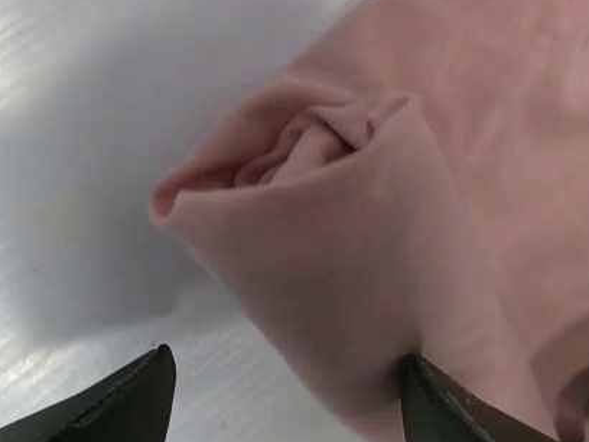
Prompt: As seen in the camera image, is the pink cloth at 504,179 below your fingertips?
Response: No.

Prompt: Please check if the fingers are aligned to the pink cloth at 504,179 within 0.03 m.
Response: no

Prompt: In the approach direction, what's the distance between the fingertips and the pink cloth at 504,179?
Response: It's 61 mm.

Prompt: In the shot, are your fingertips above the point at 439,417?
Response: Yes.

